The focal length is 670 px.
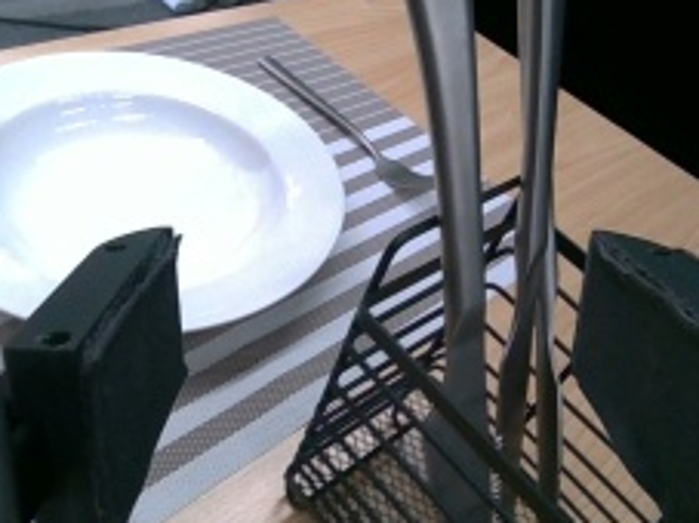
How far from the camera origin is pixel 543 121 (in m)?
0.183

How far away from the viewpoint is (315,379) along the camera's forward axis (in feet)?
1.014

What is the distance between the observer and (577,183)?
0.487 metres

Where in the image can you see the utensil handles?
(448, 149)

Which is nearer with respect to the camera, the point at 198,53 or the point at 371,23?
the point at 198,53

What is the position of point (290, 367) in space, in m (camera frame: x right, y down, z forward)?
(-0.027, 0.050, 0.310)

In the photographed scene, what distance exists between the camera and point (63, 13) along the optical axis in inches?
68.92

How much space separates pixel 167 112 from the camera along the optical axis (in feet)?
1.277

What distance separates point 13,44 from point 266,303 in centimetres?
161.3

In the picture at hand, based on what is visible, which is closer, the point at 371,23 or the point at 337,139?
the point at 337,139

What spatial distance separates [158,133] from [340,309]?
151 millimetres

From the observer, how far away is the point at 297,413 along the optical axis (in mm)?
294

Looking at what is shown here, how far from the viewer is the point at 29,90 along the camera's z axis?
35.9 centimetres

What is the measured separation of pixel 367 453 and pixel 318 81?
1.015ft

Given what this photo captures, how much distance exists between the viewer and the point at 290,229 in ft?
1.107

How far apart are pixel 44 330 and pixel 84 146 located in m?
0.322

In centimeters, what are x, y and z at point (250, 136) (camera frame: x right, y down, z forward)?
(-5.6, -7.1, 38.4)

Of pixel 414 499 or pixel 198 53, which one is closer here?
pixel 414 499
